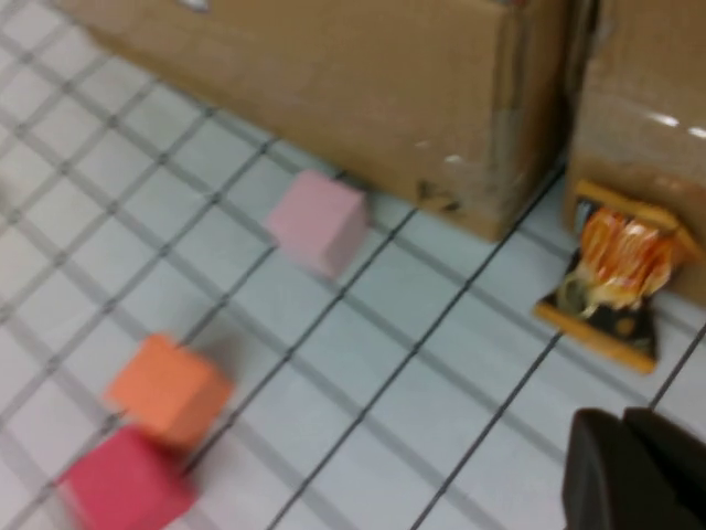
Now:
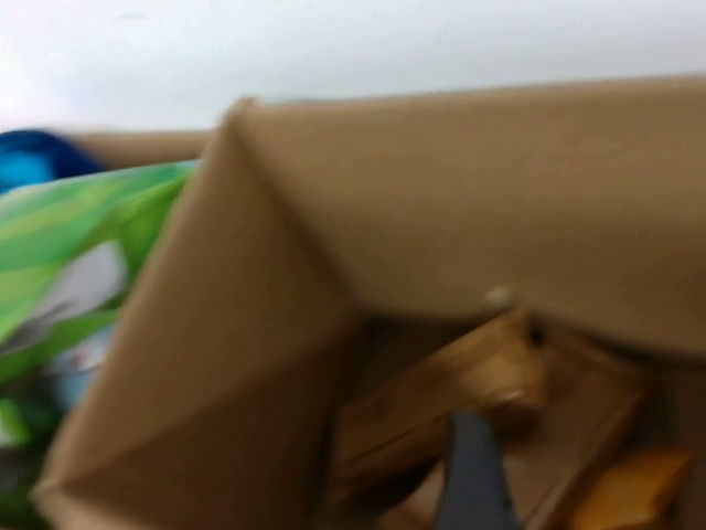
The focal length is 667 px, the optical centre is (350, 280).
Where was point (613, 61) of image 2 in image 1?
out of view
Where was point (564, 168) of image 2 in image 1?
out of view
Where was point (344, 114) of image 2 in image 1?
out of view
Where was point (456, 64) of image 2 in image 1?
out of view
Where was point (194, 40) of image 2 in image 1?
out of view
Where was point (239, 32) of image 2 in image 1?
out of view
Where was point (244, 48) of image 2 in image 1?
out of view
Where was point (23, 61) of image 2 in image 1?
out of view
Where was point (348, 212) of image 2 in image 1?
out of view
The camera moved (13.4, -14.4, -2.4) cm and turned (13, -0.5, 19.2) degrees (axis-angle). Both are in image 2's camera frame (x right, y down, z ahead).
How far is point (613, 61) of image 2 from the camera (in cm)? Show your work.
Same point in image 1: out of view, so can't triangulate
Estimated depth ≈ 24.1 cm
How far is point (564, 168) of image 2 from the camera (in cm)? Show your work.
Same point in image 1: out of view, so can't triangulate
Estimated depth ≈ 24.6 cm
